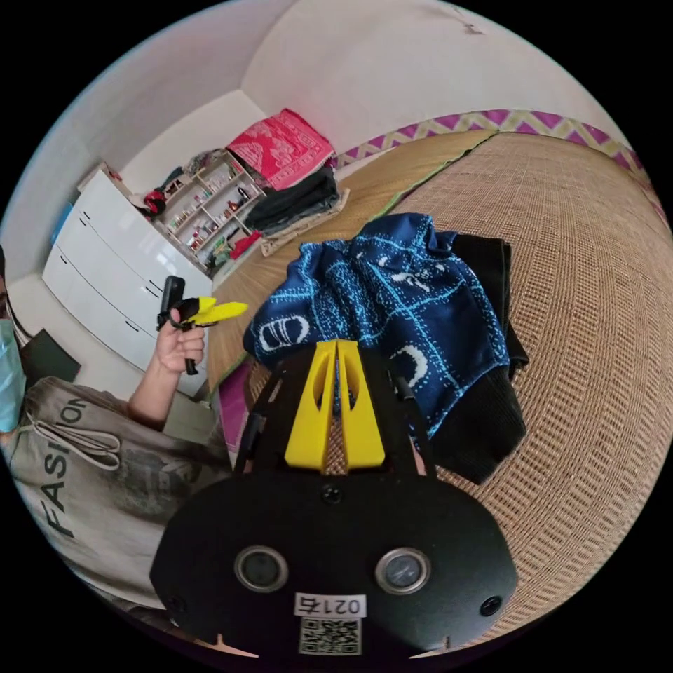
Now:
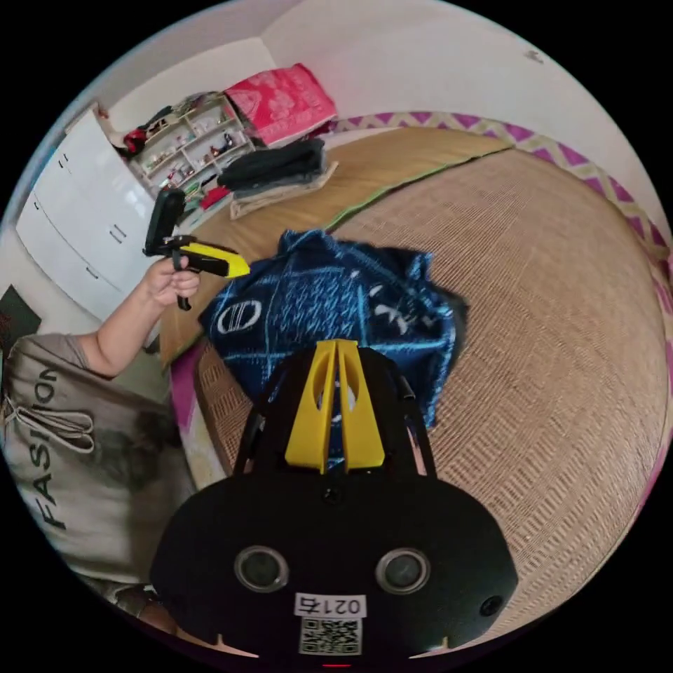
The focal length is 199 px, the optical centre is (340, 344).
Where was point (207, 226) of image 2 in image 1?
[243, 269]
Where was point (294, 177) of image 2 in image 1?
[314, 206]
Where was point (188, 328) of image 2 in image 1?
[235, 348]
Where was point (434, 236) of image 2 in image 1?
[455, 217]
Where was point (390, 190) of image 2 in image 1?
[404, 194]
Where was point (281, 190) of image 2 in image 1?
[305, 221]
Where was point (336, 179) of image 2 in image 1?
[353, 201]
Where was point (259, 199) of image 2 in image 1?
[287, 233]
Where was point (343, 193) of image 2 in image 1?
[362, 209]
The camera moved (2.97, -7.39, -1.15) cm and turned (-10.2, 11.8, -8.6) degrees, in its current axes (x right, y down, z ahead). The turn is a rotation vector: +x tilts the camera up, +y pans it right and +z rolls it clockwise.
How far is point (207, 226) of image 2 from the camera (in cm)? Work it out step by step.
In image 1: (243, 269)
Lens distortion: too large to triangulate
Estimated depth ≈ 84.0 cm
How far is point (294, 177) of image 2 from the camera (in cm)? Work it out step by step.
In image 1: (314, 206)
Lens distortion: too large to triangulate
Estimated depth ≈ 57.1 cm
